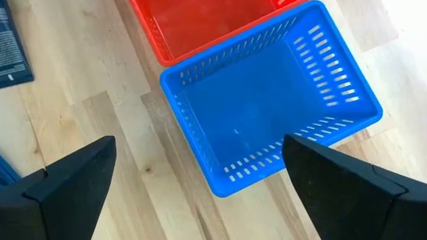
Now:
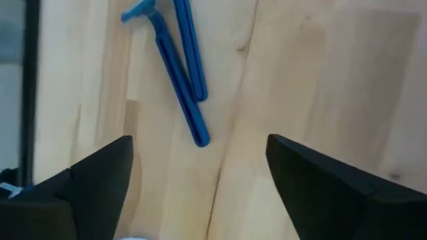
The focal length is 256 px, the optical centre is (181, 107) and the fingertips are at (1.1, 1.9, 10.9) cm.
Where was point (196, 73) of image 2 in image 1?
[12, 180]
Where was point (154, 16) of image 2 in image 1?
out of view
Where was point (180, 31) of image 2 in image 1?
out of view
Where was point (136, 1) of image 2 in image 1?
out of view
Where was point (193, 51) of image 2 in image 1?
[4, 170]
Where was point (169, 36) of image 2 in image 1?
out of view
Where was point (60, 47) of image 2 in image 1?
out of view
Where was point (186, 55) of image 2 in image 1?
[1, 174]
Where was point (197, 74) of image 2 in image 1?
[13, 180]
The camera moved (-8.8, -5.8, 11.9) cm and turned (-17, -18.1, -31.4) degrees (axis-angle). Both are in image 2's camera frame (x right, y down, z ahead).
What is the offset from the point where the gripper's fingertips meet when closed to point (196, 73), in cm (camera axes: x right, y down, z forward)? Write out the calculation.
Same point in image 1: (12, 180)
Lens distortion: small
With the camera's turn undone = (12, 180) rotated by (17, 18.1, 31.4) degrees = (115, 36)
Parallax in x = 115 - 196 = -81 px
Pixels from centre = 115 - 181 = -66 px
Depth = (focal length · move right - pixels from centre · move ahead) / parallax = (256 · (-8.8) - (-66) · 11.9) / (-81) = (-2252.8 - (-785.4)) / (-81) = -1467.4 / (-81) = 18.1 cm
Right of the camera = (x - centre x) · depth / focal length = (196 - 181) · 18.1 / 256 = 1.1 cm
Down from the camera = (y - centre y) · depth / focal length = (73 - 107) · 18.1 / 256 = -2.4 cm
Offset = (right, down, depth) - fingertips = (1.1, -2.4, 18.1) - (1.1, 1.9, 10.9) = (0.0, -4.3, 7.2) cm
Between the fingers? no
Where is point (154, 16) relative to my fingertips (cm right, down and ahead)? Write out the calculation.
Same point in image 1: out of view, so can't triangulate
Estimated depth ≈ 18.5 cm
Right of the camera = (x - centre x) · depth / focal length = (154 - 181) · 18.5 / 256 = -2.0 cm
Down from the camera = (y - centre y) · depth / focal length = (16 - 107) · 18.5 / 256 = -6.6 cm
Offset = (right, down, depth) - fingertips = (-2.0, -6.6, 18.5) - (1.1, 1.9, 10.9) = (-3.1, -8.5, 7.6) cm
Between the fingers? no
